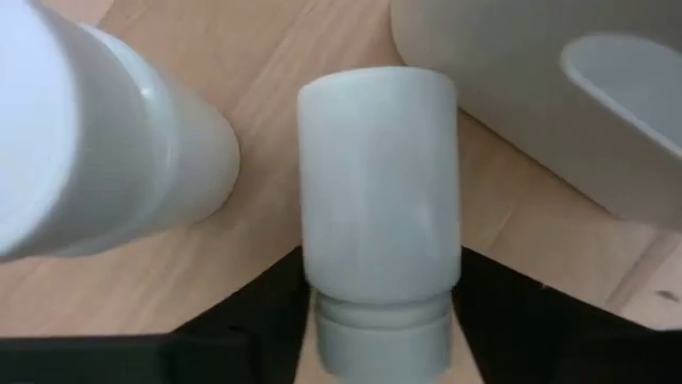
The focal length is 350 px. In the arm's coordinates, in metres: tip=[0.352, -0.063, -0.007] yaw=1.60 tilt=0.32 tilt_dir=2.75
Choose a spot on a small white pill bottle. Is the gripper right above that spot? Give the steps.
Small white pill bottle: at (378, 214)
Where the gripper would land: (375, 255)
Offset right in the image: about -0.007 m
Offset up in the image: about 0.017 m
Image right, in the arm's axes = (cos(yaw), sin(yaw)) = (cos(1.60), sin(1.60)) = (-0.029, 1.000)
Image up, in the arm's axes = (-sin(yaw), cos(yaw)) = (-1.000, -0.029)
Move = offset right * image right + offset up * image up = -0.007 * (-0.029, 1.000) + 0.017 * (-1.000, -0.029) = (-0.017, -0.007) m
Target = tip + move = (0.352, -0.063) + (-0.017, -0.007) = (0.335, -0.070) m
Distance to move = sqrt((-0.017)^2 + (-0.007)^2) = 0.018 m
Lined up (within 0.02 m)? 0.018 < 0.02, so yes
